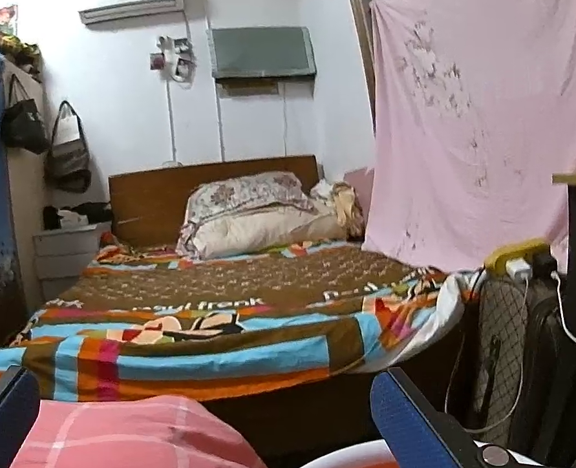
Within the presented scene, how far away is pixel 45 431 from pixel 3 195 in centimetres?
181.3

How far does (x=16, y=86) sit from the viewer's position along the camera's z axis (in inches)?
69.76

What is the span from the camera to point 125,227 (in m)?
2.469

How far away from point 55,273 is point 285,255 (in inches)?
52.29

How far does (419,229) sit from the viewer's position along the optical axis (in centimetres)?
159.5

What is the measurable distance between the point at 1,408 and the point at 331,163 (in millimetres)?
2686

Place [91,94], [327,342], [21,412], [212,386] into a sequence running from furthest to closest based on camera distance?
[91,94]
[327,342]
[212,386]
[21,412]

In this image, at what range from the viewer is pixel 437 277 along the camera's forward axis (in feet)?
3.720

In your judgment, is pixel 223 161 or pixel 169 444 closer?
pixel 169 444

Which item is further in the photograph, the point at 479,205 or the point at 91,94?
the point at 91,94

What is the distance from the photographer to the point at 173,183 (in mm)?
2550

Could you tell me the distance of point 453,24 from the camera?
1.231 metres

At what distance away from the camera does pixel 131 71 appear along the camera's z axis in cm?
250.9

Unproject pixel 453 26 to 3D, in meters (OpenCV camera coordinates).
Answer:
(0.648, -0.750, 1.236)

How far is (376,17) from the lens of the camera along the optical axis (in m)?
1.760

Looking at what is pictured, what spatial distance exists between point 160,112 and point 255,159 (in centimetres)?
73.9

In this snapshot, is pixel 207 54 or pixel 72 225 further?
pixel 207 54

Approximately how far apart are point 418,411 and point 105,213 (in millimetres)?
2612

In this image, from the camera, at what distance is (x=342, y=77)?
2288 millimetres

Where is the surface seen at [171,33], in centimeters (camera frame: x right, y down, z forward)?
(-77.3, -147.7, 255.2)

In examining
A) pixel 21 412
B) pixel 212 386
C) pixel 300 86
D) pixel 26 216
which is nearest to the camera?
pixel 21 412

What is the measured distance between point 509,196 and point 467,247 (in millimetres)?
264

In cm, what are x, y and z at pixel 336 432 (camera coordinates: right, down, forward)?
(11.6, 40.1, 74.8)
